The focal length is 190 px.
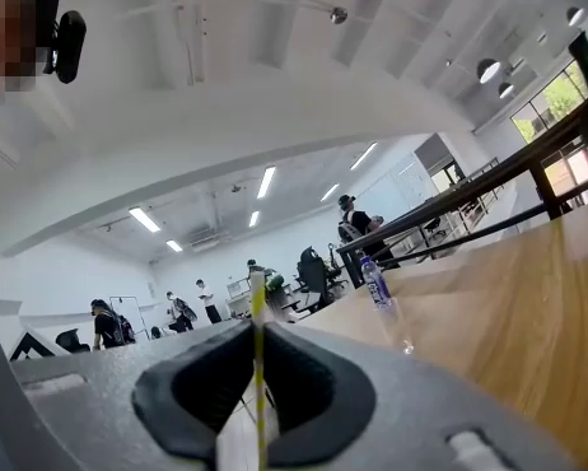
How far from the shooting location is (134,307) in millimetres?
3615

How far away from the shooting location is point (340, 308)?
39.33 inches

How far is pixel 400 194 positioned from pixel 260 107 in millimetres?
5095

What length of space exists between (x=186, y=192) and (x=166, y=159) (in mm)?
2532

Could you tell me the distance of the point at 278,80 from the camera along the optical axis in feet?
7.310

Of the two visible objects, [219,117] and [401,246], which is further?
[401,246]

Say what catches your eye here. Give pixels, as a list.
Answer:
- straw [257,344]

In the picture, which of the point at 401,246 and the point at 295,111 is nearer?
the point at 295,111

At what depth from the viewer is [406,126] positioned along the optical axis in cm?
300.9

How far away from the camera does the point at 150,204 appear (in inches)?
132.67

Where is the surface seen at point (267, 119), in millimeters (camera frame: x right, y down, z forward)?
(-259, -1341, 1988)

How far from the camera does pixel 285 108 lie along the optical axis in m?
2.119

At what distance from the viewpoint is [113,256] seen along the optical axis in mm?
3518

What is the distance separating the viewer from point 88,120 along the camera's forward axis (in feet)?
4.008

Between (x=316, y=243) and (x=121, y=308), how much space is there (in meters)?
5.773

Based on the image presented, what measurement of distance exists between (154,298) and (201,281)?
160.2 centimetres

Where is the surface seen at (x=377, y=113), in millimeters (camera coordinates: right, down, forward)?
(1414, -1918, 2762)
